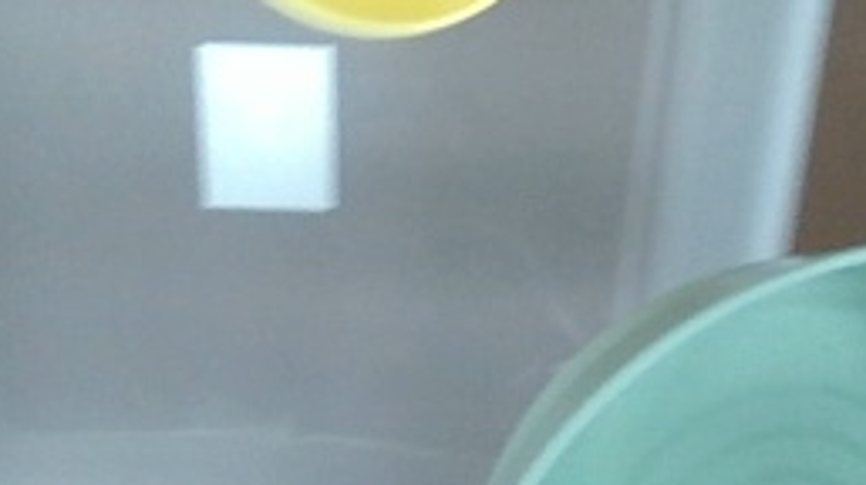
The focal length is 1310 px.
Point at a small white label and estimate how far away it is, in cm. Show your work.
Position in the image: (267, 99)
Opposite edges: (267, 45), (267, 210)
Size in pixels = 210 - 45 = 165 px
Actual size ≈ 4.6 cm
Depth = focal length × actual size / size in pixels = 1310 × 4.6 / 165 = 36.5 cm
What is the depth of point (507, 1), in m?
0.345
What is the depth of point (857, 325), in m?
0.194
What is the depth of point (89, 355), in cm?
37.9
